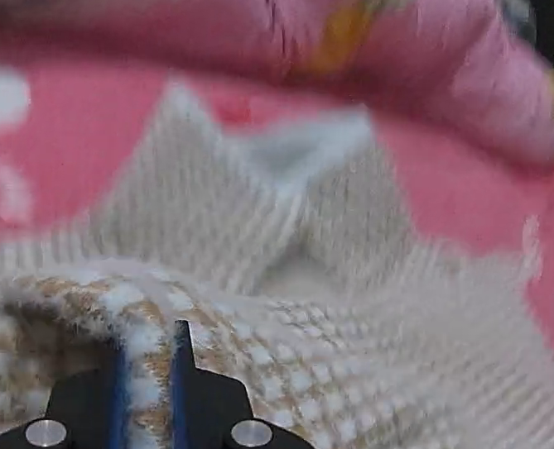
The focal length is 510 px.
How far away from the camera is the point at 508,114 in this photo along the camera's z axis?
2.205 ft

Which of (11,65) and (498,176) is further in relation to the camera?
(498,176)

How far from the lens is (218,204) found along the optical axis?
0.323m

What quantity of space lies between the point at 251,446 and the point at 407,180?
1.611ft

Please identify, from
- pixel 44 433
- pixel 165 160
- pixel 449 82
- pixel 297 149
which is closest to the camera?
pixel 44 433

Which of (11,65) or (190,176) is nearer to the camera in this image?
(190,176)

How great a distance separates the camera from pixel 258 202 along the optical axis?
344 millimetres

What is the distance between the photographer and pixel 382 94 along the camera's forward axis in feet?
2.242

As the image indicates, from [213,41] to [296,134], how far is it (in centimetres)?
18.4

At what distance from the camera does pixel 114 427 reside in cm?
8.1

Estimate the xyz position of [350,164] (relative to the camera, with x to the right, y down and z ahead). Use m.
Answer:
(0.056, -0.044, 0.375)

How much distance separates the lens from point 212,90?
50.4cm

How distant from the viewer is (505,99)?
2.189 feet

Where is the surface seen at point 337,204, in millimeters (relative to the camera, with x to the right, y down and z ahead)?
(45, -14, 371)

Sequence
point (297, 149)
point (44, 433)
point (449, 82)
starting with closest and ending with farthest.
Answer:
point (44, 433) < point (297, 149) < point (449, 82)

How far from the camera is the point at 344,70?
61.8 centimetres

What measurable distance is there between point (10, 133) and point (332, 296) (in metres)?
0.266

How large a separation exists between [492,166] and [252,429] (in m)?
0.698

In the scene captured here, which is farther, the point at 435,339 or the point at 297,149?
the point at 297,149

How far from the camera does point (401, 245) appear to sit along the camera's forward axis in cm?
39.6

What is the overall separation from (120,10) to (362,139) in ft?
0.886

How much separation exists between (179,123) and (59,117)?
133mm

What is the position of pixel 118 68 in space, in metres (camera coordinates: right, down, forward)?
(-0.152, -0.156, 0.469)
